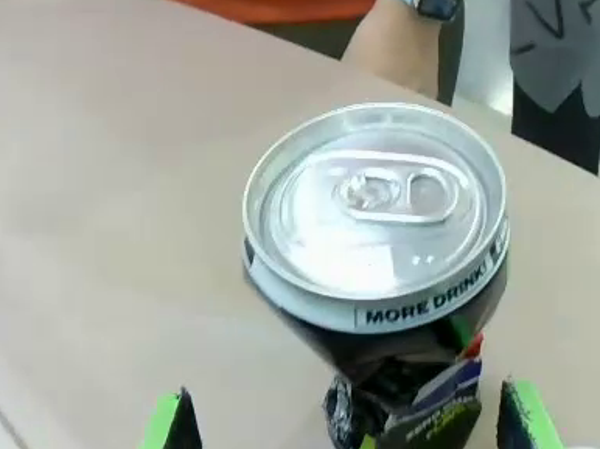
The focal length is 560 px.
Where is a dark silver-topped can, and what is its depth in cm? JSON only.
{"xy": [378, 233], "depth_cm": 10.8}
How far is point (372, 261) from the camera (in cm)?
10.5
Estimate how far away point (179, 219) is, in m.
0.292
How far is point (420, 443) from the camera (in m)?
0.180
